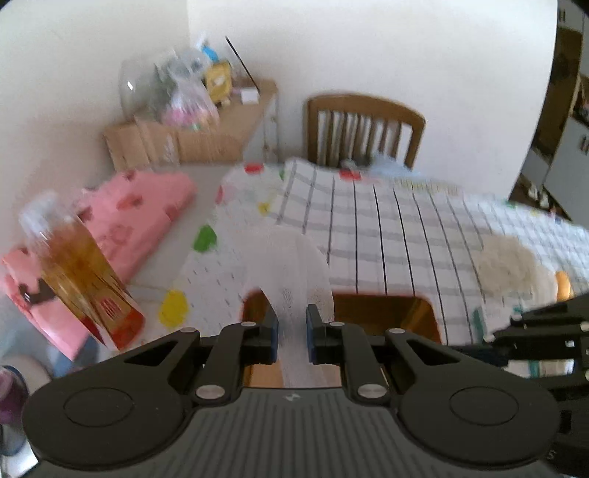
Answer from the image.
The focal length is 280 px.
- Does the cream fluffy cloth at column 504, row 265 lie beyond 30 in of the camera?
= no
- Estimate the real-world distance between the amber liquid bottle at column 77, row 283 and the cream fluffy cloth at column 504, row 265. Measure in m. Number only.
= 0.519
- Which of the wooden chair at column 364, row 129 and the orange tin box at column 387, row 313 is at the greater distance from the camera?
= wooden chair
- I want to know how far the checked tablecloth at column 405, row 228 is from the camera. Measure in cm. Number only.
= 41.7
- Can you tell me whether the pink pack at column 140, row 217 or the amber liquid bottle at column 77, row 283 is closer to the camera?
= amber liquid bottle
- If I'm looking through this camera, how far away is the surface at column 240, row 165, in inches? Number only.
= 21.6
